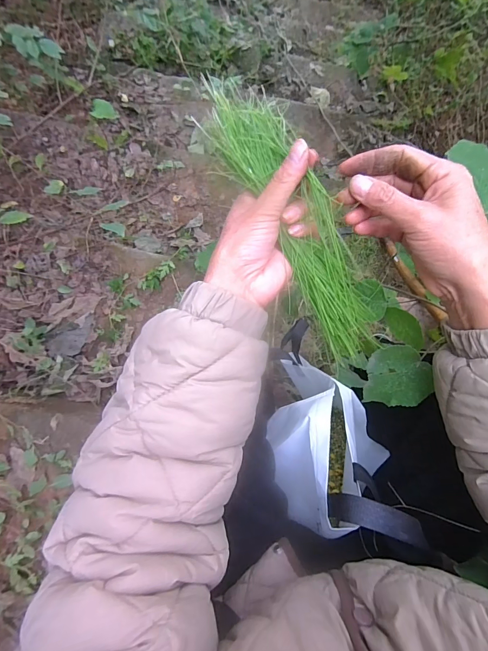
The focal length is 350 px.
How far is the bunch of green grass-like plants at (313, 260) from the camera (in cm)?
27.2
